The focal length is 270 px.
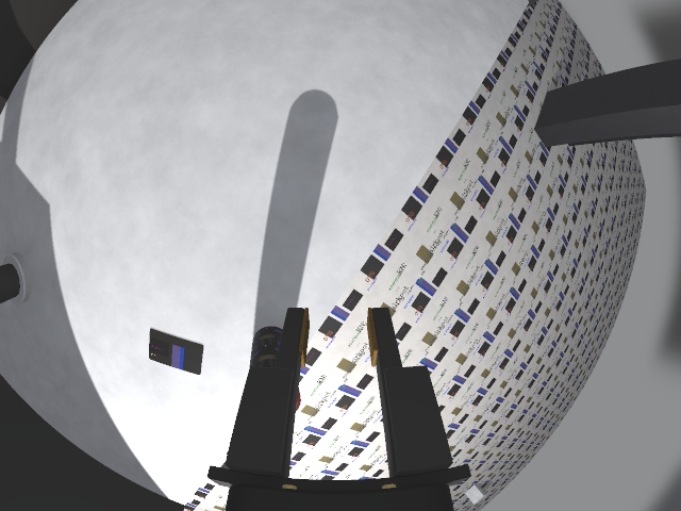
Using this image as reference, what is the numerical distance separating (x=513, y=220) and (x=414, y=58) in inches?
55.94

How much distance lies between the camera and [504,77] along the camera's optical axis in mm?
1245

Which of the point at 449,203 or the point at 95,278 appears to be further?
the point at 449,203

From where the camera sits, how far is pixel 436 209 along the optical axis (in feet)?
4.056

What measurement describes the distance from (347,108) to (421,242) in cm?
100.2

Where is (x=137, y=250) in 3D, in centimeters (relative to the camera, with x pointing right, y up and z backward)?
(-27.1, 0.6, -28.4)

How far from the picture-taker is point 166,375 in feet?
1.033

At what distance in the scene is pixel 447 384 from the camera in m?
1.450

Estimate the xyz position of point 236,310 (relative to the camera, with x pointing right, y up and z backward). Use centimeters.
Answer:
(-13.8, -7.3, -33.0)

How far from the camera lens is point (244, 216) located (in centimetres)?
31.6

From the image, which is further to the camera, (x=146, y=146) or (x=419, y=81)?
(x=419, y=81)

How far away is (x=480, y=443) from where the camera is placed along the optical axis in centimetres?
173.3

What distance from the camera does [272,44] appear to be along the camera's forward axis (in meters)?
0.283

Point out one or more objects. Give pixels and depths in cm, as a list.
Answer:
- card (176, 351): 31.4 cm

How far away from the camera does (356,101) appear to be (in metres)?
0.327

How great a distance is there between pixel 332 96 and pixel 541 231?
183.0 cm

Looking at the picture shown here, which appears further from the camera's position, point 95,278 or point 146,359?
point 146,359

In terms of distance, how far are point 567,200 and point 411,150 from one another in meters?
2.106
